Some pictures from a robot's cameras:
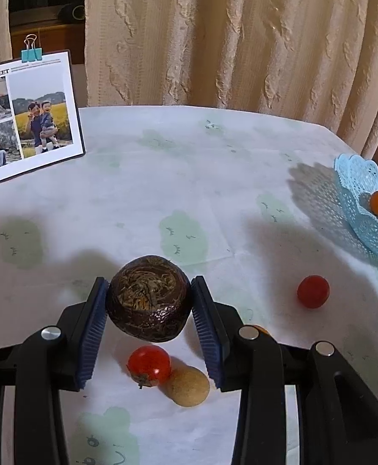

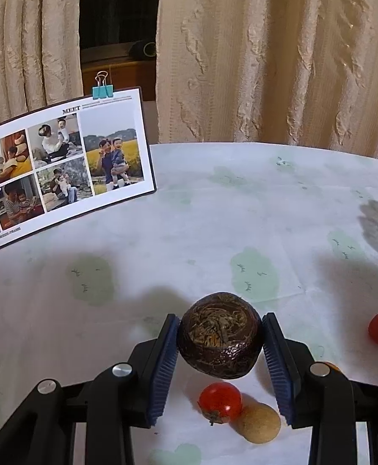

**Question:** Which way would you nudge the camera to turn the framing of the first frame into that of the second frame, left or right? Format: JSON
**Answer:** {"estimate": "left"}

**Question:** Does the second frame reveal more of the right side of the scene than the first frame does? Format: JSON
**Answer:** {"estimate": "no"}

